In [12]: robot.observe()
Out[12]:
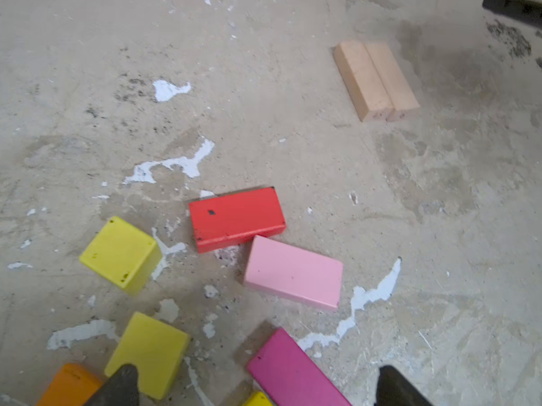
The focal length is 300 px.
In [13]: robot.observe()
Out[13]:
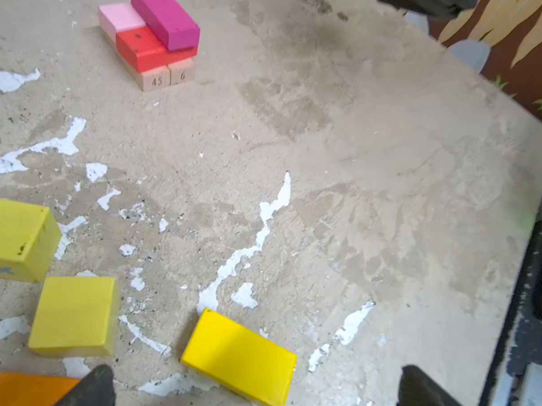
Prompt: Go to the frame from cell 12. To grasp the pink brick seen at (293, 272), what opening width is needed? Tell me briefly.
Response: Somewhere near 3.1 cm.

